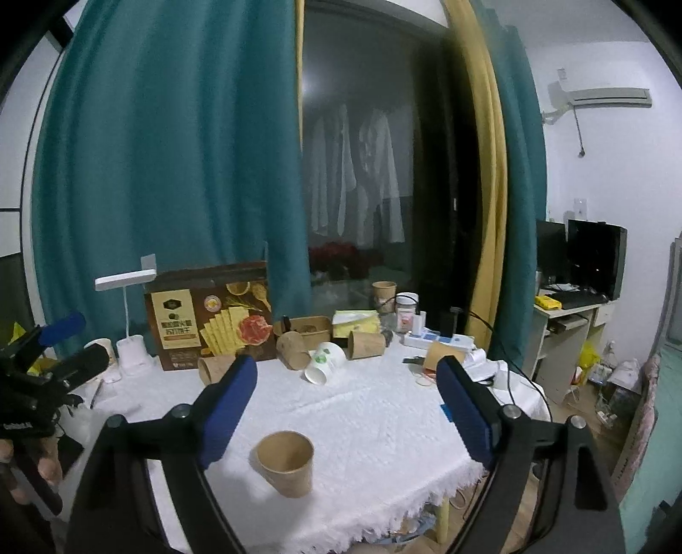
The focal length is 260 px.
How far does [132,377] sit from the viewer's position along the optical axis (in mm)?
490

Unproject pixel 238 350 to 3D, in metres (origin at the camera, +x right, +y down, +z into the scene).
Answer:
(-0.275, 0.167, 0.621)

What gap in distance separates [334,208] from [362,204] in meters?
0.16

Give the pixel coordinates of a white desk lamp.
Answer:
[128,281]

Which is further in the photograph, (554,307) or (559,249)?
(559,249)

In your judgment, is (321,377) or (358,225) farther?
(358,225)

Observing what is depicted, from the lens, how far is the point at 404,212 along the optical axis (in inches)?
51.16

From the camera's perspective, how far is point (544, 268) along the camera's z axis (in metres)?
1.19

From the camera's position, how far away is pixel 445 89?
3.125 ft

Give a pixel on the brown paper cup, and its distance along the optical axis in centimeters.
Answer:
(286, 463), 30.4 centimeters

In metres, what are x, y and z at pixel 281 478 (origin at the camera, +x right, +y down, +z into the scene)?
(-0.077, 0.231, 0.243)

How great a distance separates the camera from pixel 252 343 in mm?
633

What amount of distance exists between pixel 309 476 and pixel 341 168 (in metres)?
1.13

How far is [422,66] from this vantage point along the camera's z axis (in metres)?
1.02

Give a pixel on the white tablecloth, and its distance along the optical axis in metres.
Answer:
(375, 418), 0.435 metres

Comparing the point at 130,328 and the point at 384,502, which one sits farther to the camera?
the point at 130,328

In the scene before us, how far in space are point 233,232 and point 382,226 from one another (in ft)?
2.62

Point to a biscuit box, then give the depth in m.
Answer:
(209, 318), 0.578 m

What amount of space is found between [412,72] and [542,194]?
1.00 metres

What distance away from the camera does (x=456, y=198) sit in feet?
3.62

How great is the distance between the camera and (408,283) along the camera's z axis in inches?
56.21
